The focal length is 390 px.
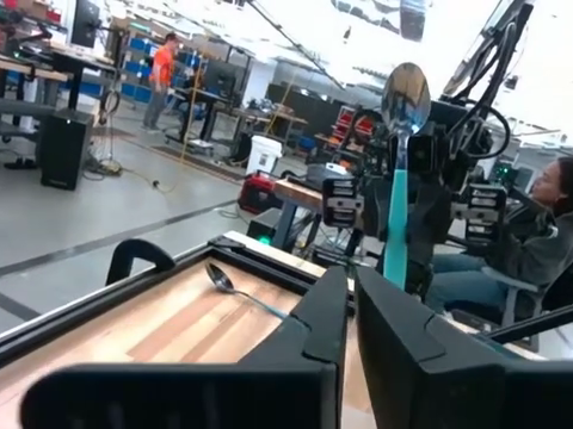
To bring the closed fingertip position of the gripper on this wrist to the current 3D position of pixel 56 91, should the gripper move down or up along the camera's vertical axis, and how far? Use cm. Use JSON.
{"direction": "up", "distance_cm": 114.5}

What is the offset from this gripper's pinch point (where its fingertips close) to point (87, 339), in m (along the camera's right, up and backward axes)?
(-0.248, -0.125, -0.354)

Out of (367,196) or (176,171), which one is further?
(176,171)

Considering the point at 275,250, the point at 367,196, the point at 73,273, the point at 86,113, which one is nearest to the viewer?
the point at 367,196

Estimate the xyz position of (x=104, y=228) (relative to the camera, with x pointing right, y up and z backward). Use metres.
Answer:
(-1.283, -0.097, -2.836)

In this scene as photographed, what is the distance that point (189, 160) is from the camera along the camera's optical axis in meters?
5.458

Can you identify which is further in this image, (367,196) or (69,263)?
(69,263)

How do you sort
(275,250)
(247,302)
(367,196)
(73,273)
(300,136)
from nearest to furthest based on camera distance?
(367,196) < (247,302) < (275,250) < (73,273) < (300,136)

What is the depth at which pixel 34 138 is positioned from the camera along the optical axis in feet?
11.842

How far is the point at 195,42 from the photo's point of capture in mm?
5315

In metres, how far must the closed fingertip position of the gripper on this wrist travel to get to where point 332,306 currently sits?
0.032

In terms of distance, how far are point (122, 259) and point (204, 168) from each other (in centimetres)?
483.0

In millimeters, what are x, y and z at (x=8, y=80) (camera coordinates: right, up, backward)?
(-2488, 1210, -3659)

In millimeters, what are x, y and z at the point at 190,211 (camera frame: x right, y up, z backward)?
(-887, 28, -3689)

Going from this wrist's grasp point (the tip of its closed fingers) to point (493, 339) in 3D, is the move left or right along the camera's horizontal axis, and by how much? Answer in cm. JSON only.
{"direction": "right", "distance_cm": 33.7}

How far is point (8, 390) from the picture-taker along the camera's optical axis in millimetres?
371

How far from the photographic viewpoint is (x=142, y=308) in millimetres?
552

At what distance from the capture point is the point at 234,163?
18.303ft

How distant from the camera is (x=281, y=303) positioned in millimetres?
685

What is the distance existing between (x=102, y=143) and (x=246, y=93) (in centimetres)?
196.5

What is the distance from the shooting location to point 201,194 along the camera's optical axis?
13.920ft

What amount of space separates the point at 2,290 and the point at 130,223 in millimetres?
1203

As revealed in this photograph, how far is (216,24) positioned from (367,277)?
5859 mm

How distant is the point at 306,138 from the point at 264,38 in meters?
1.447

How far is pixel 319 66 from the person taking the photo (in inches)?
200.41

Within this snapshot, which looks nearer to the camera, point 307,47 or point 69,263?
point 69,263
